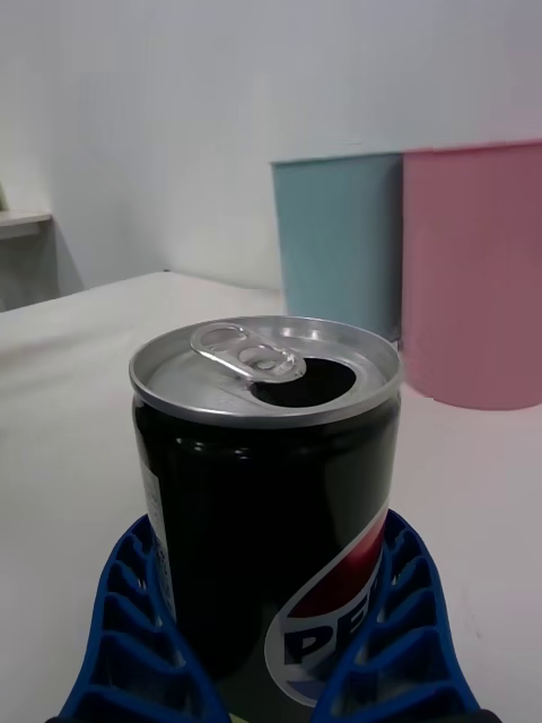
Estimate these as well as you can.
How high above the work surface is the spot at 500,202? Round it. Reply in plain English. It's 18 cm up.
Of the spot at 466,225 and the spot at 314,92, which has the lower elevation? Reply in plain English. It's the spot at 466,225.
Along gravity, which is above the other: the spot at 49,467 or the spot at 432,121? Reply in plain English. The spot at 432,121 is higher.
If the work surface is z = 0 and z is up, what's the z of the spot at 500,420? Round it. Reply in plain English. It's 0 cm up.
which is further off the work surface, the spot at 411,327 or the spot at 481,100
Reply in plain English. The spot at 481,100 is higher.
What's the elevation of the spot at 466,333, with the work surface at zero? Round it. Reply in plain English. Its height is 7 cm.
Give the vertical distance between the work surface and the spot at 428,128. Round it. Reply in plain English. Its height is 24 cm.
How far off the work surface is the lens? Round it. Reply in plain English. It's 23 cm up.
